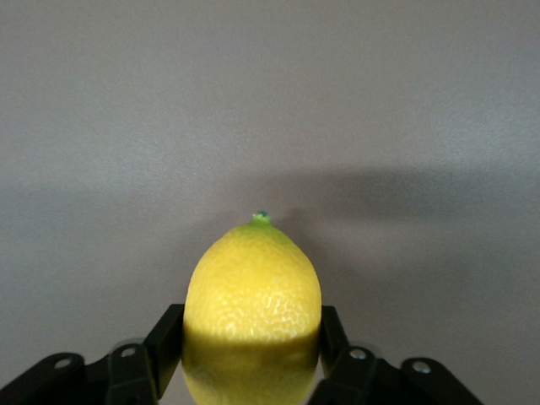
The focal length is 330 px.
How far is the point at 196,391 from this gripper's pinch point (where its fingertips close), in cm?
4.3

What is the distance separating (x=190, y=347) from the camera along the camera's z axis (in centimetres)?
13.0

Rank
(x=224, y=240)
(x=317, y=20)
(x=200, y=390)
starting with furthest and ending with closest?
1. (x=317, y=20)
2. (x=224, y=240)
3. (x=200, y=390)

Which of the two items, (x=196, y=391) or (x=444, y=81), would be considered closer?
(x=196, y=391)

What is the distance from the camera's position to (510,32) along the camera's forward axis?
7.20 inches

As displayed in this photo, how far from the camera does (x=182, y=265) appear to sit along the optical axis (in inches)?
7.85

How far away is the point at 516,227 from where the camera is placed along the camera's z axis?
0.19 meters

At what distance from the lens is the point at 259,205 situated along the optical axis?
0.20 metres

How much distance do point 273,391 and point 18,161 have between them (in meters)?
0.20

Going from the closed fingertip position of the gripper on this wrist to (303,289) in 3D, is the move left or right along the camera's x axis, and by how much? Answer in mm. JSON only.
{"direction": "right", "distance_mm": 23}

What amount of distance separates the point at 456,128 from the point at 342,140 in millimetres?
66

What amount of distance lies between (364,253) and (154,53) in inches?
6.68

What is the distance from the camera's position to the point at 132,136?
7.57 inches

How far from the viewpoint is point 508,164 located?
0.624 feet

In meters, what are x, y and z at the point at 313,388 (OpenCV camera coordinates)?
(0.024, 0.107, 0.190)

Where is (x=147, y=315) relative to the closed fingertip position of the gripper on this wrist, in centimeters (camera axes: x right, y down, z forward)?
(-6.8, 0.6, 3.9)

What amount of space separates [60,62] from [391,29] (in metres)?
0.19

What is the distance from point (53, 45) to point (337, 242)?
202 mm

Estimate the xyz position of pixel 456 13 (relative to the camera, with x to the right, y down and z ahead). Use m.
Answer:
(0.104, -0.109, 0.182)

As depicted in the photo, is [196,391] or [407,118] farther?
[407,118]

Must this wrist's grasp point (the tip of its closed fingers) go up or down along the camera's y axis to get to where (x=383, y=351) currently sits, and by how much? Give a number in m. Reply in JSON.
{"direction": "down", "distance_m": 0.028}

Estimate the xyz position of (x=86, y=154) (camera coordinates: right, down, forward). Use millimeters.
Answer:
(-111, -31, 194)

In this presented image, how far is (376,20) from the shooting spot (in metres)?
0.18

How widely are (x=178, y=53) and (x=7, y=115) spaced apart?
4.27 inches

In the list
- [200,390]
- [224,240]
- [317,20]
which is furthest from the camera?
[317,20]

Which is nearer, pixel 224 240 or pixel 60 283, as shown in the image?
pixel 224 240

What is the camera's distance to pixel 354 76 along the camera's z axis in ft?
0.61
